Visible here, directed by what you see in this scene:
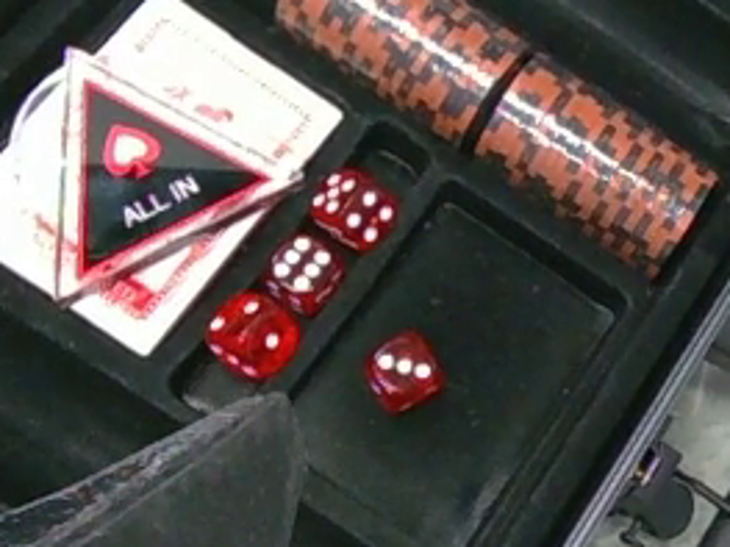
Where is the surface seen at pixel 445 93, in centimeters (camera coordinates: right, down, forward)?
(2.5, -5.3, 35.7)

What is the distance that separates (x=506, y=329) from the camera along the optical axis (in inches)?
14.63

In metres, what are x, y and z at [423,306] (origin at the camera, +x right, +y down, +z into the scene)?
(0.019, 0.010, 0.373)

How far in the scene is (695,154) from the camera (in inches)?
14.61

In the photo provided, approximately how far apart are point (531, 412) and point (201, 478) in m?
0.25

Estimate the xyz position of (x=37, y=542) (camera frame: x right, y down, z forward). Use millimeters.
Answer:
(-25, 22, 105)

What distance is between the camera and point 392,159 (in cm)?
38.3

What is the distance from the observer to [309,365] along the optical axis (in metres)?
0.36

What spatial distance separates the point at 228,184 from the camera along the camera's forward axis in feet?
1.14

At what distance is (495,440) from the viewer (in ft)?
1.19

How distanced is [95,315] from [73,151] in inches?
1.74

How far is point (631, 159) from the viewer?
1.137 ft

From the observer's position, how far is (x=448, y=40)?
35.5cm

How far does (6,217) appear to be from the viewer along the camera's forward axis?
0.36 m
